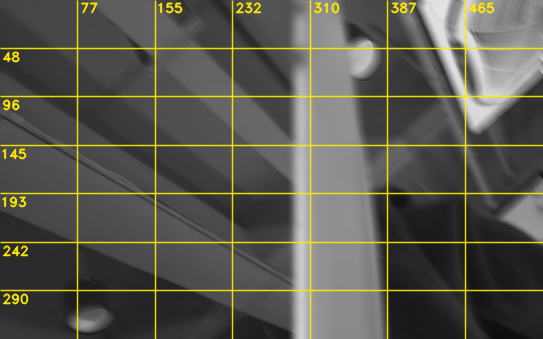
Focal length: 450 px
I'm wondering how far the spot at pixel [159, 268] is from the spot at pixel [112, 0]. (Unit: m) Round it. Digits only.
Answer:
1.3
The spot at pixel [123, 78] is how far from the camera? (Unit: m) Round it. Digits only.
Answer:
2.5
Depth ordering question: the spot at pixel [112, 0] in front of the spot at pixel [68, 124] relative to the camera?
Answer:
Yep
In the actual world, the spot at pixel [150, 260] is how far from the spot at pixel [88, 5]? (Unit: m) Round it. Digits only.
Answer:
1.2
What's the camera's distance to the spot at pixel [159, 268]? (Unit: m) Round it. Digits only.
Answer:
2.6
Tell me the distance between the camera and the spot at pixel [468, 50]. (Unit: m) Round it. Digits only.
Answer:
2.1
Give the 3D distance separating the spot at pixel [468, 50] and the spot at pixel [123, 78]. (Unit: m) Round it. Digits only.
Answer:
1.7
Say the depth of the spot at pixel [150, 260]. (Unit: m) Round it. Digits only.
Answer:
2.5
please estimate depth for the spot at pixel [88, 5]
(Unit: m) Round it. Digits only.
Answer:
2.3
